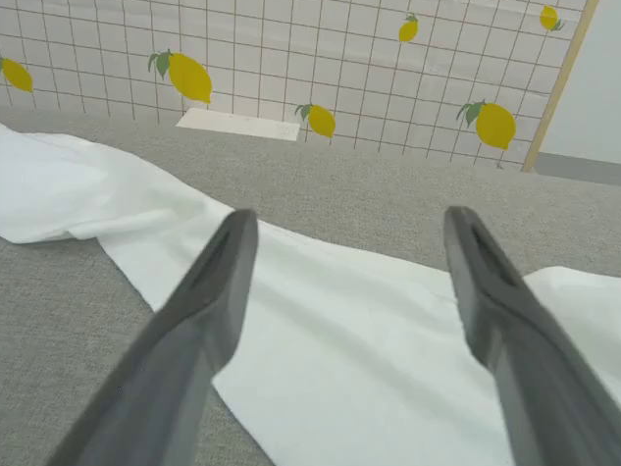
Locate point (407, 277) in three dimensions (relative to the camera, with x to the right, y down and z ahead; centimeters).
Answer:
(5.7, 2.5, 28.3)

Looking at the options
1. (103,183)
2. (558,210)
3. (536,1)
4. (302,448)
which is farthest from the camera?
(536,1)

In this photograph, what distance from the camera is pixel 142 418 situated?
0.065 metres

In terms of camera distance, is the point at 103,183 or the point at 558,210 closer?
the point at 103,183

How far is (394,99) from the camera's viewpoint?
0.894 meters

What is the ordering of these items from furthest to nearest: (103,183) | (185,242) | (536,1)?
(536,1)
(103,183)
(185,242)

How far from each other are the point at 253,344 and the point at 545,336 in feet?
0.594

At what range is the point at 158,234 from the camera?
0.952 feet

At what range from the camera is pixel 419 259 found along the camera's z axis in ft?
0.989

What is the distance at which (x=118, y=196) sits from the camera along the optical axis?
31.6 cm

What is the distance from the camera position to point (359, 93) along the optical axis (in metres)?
0.894

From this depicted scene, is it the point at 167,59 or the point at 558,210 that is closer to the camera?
the point at 558,210

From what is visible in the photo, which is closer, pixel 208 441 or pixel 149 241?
pixel 208 441

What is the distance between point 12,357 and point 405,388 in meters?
0.178

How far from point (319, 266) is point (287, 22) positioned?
0.675m

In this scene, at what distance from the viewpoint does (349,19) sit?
31.92 inches

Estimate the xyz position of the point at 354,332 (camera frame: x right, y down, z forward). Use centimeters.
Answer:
(2.2, 5.0, 25.0)

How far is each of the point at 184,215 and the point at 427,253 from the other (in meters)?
0.153

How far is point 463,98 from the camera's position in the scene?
0.878m

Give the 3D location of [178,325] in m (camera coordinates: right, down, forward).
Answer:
(-0.021, 0.014, 0.079)

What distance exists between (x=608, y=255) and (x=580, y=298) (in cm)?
10.9

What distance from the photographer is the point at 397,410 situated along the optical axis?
0.721 feet

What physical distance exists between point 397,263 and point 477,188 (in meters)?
0.137
